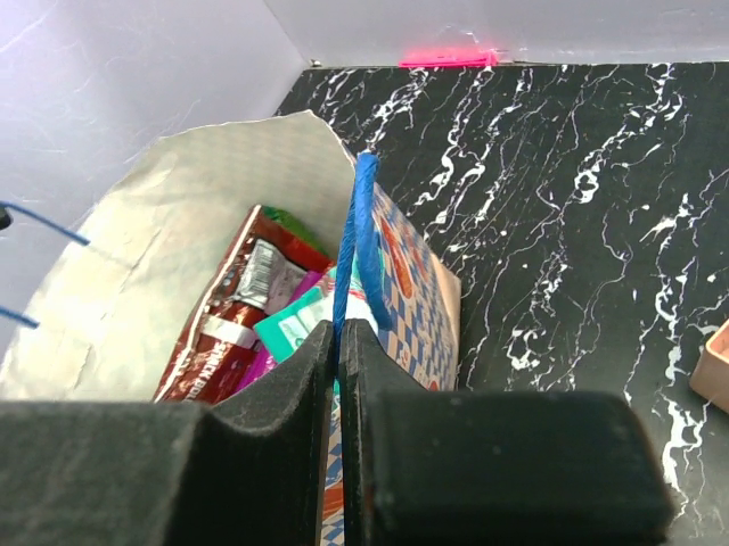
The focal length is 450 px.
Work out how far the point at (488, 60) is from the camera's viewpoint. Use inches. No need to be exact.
About 25 inches.
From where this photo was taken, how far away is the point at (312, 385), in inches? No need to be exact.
4 inches, roughly.
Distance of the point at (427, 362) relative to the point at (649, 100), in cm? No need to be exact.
Best guess: 41 centimeters.
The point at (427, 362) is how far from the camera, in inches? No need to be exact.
Estimated at 12 inches.
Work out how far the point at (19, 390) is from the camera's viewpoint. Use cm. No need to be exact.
Its depth is about 31 centimeters.
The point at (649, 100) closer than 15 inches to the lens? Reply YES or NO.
NO.
